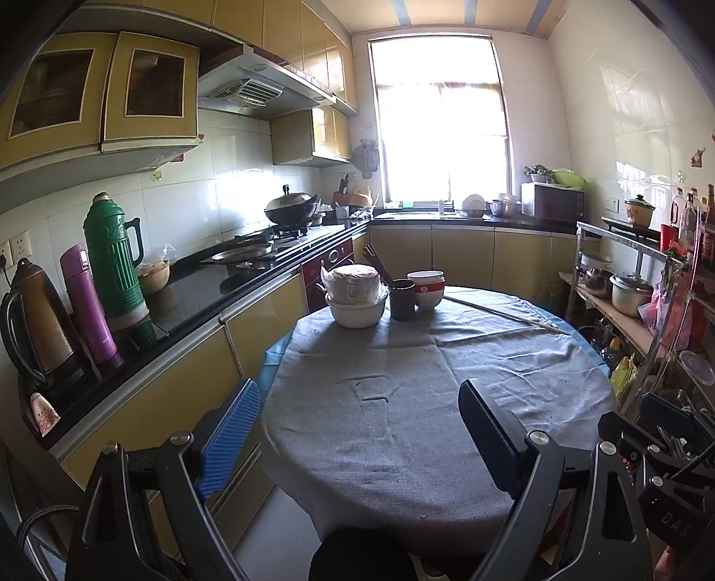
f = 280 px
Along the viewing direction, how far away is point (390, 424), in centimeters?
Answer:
44.9 cm
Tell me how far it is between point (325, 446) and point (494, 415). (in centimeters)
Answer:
39.4 cm
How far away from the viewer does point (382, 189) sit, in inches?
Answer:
87.9 in
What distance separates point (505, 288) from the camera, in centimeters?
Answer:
168.1 cm
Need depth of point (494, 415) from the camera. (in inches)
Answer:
3.3 in
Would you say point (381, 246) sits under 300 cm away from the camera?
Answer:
yes
